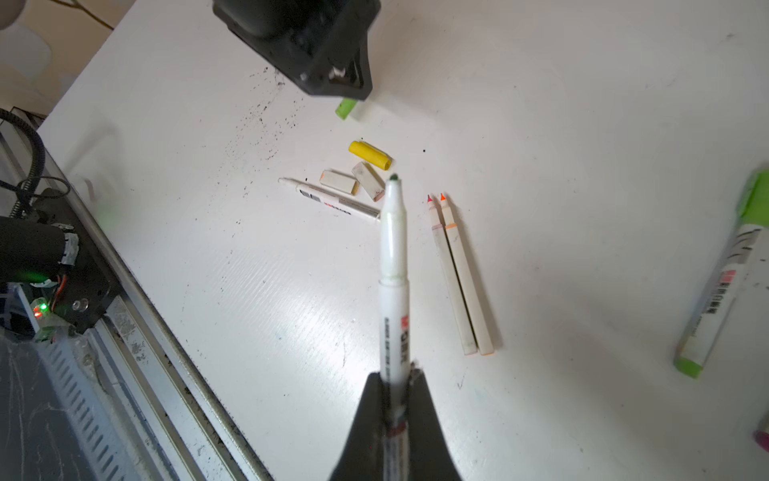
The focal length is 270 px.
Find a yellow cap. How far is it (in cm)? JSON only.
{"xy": [361, 149], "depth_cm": 25.4}
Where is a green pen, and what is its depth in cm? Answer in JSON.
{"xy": [695, 346], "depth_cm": 17.0}
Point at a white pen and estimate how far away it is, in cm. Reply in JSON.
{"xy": [345, 206], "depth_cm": 24.5}
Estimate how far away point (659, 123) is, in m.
0.206
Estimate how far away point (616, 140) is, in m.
0.211
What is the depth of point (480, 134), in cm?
23.8
